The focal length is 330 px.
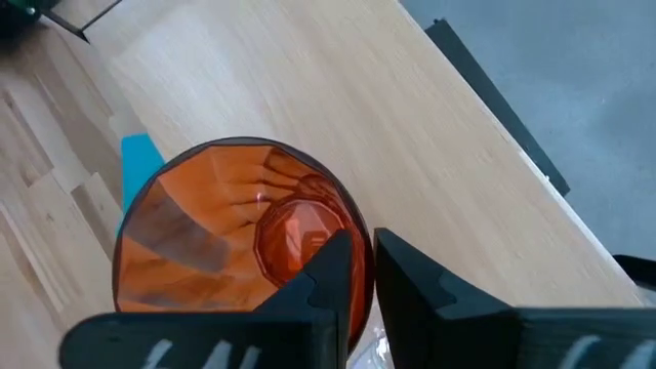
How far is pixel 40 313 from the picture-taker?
0.39 meters

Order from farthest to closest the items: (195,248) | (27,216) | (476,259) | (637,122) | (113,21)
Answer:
(637,122) → (27,216) → (113,21) → (476,259) → (195,248)

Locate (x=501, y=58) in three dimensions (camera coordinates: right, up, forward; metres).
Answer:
(0.564, 0.427, 1.110)

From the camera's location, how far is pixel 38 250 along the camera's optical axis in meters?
0.40

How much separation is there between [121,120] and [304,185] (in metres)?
0.40

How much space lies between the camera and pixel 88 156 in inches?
15.96

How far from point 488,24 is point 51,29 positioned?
3.880 ft

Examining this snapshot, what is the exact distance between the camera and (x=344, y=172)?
221 millimetres

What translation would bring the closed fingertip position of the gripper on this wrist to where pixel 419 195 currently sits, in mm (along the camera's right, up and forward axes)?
(45, 12, 105)

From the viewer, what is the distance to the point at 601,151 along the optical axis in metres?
1.07

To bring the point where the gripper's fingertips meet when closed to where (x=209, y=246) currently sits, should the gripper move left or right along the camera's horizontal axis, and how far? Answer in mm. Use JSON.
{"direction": "left", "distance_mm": 52}

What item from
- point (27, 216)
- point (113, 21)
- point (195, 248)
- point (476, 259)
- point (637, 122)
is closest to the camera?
point (195, 248)

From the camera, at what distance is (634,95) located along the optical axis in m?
1.07

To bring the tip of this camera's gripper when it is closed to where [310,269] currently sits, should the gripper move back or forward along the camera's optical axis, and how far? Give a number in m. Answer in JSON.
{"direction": "back", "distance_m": 0.035}

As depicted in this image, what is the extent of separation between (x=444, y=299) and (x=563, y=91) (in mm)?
1308

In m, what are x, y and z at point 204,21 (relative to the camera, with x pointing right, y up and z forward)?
(-0.096, 0.121, 0.243)

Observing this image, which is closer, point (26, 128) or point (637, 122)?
point (26, 128)

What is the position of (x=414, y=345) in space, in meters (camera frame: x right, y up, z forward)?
(0.017, -0.033, 0.068)

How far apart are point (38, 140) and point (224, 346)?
530 mm

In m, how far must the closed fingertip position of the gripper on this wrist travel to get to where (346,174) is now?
0.11

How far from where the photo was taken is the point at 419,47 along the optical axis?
224mm

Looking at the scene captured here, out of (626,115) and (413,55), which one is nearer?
(413,55)

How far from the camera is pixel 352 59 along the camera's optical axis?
8.95 inches

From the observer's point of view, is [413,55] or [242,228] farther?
[413,55]

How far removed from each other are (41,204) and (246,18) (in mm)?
372

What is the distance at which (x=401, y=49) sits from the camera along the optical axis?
0.737ft

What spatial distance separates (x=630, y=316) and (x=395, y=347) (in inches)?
2.25
